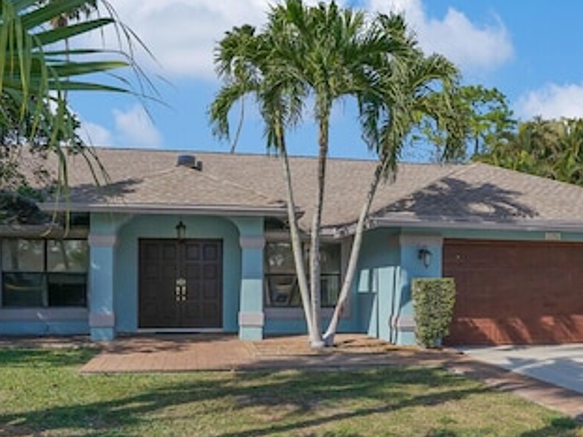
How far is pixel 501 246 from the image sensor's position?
1473 centimetres

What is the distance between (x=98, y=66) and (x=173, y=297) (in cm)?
1389

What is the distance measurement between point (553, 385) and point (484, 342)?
15.5ft

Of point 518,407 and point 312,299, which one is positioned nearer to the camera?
point 518,407

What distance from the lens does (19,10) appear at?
2.56m

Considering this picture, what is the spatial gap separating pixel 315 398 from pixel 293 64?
585 cm

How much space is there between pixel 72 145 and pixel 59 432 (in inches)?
214

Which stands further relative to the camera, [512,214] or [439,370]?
[512,214]

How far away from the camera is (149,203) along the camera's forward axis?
46.8 ft

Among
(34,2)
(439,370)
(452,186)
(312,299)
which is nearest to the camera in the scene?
(34,2)

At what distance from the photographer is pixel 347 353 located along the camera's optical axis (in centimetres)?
1278

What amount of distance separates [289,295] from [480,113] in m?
27.8

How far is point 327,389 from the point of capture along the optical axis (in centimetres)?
947

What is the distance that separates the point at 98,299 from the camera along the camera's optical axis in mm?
14362

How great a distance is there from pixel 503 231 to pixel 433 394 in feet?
20.1

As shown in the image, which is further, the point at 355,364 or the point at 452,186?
the point at 452,186

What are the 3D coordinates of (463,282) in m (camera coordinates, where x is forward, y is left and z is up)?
(14.53, -3.76, -1.40)

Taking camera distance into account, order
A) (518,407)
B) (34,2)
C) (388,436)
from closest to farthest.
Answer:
(34,2)
(388,436)
(518,407)

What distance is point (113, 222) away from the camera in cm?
1447

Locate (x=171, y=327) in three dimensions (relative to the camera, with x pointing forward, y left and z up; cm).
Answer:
(1612, 285, -262)

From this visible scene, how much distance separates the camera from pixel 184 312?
16211 mm

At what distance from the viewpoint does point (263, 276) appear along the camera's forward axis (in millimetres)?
15737

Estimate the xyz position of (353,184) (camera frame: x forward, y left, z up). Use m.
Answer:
(19.67, -1.80, 0.93)
